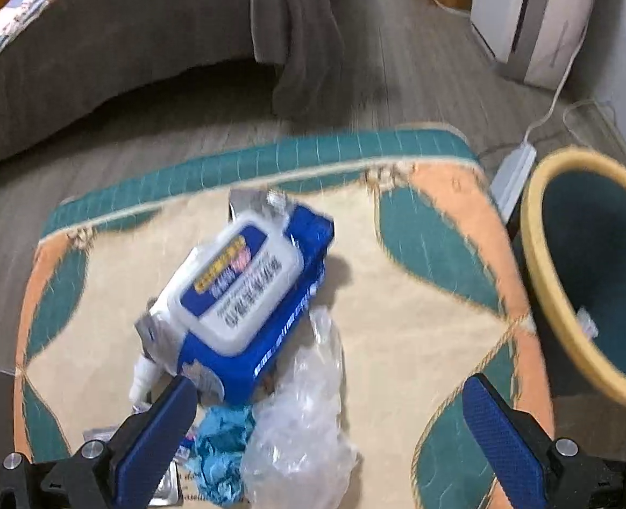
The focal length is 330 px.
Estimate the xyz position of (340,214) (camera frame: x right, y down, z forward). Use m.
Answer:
(0.023, -0.033, 0.271)

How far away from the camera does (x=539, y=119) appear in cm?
65.6

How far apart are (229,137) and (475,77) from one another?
0.68m

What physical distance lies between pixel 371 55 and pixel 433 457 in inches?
38.18

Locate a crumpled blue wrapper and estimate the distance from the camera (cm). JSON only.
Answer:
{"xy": [222, 450], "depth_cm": 18.1}

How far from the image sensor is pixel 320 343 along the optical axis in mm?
227

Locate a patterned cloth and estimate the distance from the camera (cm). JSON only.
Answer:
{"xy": [419, 313], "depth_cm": 22.2}

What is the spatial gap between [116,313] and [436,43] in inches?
43.73

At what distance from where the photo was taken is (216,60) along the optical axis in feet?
2.02

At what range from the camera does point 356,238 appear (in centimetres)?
26.0

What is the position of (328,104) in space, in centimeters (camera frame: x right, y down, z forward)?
(3.3, -35.1, 71.6)

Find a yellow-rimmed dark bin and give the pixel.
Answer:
[618, 281]

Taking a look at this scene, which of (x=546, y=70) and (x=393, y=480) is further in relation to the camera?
(x=546, y=70)

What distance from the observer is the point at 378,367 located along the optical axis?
0.21m

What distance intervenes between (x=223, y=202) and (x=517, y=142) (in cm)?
66.1

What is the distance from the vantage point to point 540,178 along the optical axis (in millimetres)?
232

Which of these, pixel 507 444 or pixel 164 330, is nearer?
pixel 507 444

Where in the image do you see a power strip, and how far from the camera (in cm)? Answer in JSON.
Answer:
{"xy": [513, 174], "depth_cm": 48.8}

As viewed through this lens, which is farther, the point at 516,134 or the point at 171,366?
the point at 516,134

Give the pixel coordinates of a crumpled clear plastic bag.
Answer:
[301,453]

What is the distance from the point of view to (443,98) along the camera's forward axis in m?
0.70

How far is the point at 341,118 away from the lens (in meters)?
0.69
